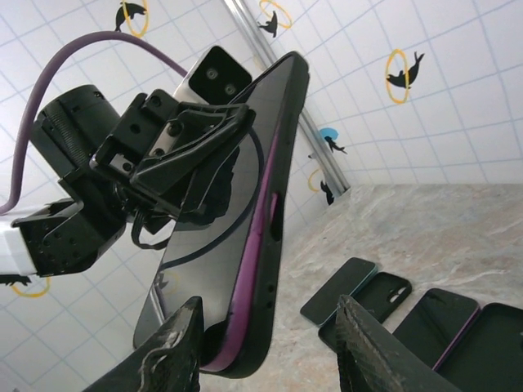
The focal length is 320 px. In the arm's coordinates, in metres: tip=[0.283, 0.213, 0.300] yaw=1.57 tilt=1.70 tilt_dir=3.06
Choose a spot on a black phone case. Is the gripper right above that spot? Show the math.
Black phone case: pixel (485, 361)
Where the gripper would land: (271, 313)
Offset right in the picture ≈ 0.083 m
Offset up in the picture ≈ 0.184 m (measured in the arm's xy plane; from this camera angle, the point appears below the landing spot)
Picture right, in the arm's axes = (cos(yaw), sin(yaw)) = (cos(1.57), sin(1.57)) = (0.001, 1.000)
Picture up, in the arm's axes = (-sin(yaw), cos(yaw)) = (-1.000, 0.001)
Move = offset right × picture right + offset up × picture up = 0.083 × (0.001, 1.000) + 0.184 × (-1.000, 0.001) = (-0.184, 0.083) m
Goal = tip + move = (0.283, 0.213) + (-0.184, 0.083) = (0.099, 0.296) m
Length of the move = √((-0.184)² + 0.083²) = 0.202 m
Lined up (within 0.02 m)? 0.202 ≥ 0.02, so no
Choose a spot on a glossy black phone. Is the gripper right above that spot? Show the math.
Glossy black phone: pixel (433, 327)
Where the gripper would land: (271, 313)
Offset right in the picture ≈ 0.060 m
Offset up in the picture ≈ 0.243 m (measured in the arm's xy plane; from this camera angle, the point appears below the landing spot)
Picture right, in the arm's axes = (cos(yaw), sin(yaw)) = (cos(1.57), sin(1.57)) = (0.001, 1.000)
Picture up, in the arm's axes = (-sin(yaw), cos(yaw)) = (-1.000, 0.001)
Move = offset right × picture right + offset up × picture up = 0.060 × (0.001, 1.000) + 0.243 × (-1.000, 0.001) = (-0.243, 0.060) m
Goal = tip + move = (0.283, 0.213) + (-0.243, 0.060) = (0.040, 0.273) m
Length of the move = √((-0.243)² + 0.060²) = 0.250 m
Lined up (within 0.02 m)? 0.250 ≥ 0.02, so no
